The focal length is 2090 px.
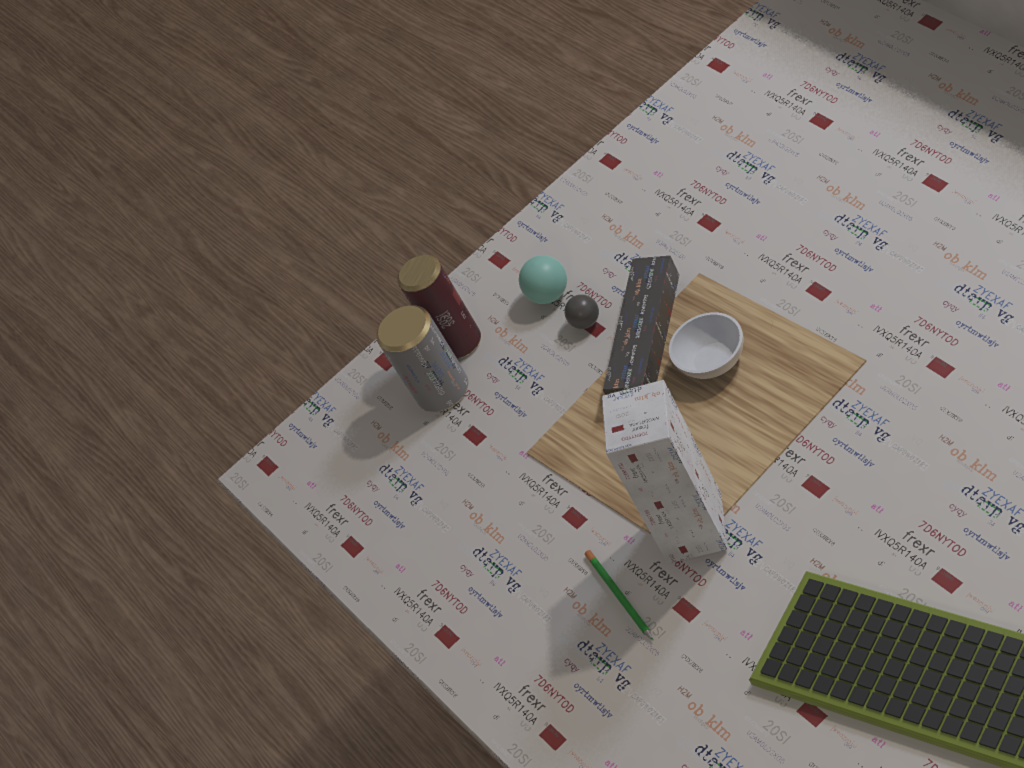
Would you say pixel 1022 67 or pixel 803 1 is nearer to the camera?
pixel 1022 67

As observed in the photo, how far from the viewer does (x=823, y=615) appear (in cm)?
203.1

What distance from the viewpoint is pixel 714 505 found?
213.0 cm

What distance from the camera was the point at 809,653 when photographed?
79.30 inches

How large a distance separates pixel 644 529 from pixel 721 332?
0.254 meters

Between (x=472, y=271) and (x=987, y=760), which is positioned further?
(x=472, y=271)

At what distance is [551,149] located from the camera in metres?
3.690

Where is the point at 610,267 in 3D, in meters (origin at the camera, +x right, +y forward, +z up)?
(0.115, 2.448, 0.136)

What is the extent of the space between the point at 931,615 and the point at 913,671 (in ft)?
0.208

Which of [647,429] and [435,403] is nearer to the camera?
[647,429]

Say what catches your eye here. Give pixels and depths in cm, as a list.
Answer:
- box (664, 471): 203.5 cm
- keyboard (900, 668): 196.5 cm

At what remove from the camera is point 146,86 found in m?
4.253

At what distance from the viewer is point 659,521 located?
6.881 ft

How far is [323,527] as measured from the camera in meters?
2.363

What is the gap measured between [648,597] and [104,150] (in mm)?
2345

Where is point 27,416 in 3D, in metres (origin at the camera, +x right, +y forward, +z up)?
(-0.872, 3.765, -0.059)

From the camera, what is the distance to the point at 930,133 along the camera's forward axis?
7.850ft

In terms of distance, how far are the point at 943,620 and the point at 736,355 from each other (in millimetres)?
409
